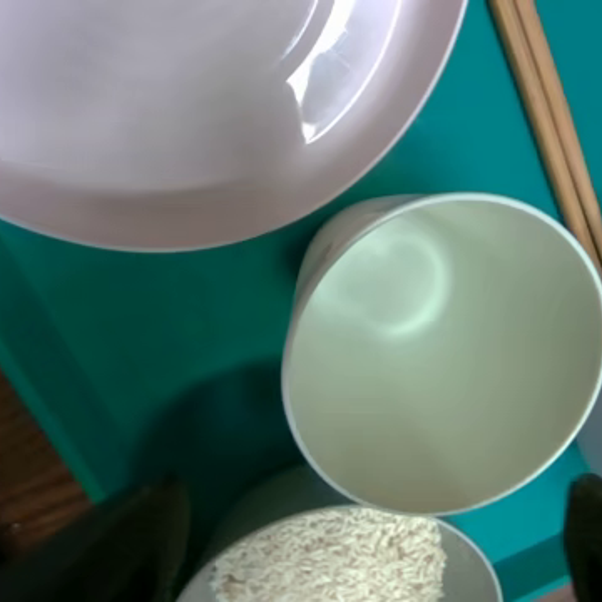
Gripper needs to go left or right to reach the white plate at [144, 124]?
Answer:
left
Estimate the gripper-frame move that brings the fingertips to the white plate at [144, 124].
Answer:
2.9 inches to the left / 1.9 inches up / 4.2 inches forward
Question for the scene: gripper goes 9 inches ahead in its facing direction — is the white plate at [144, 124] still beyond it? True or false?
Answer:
false
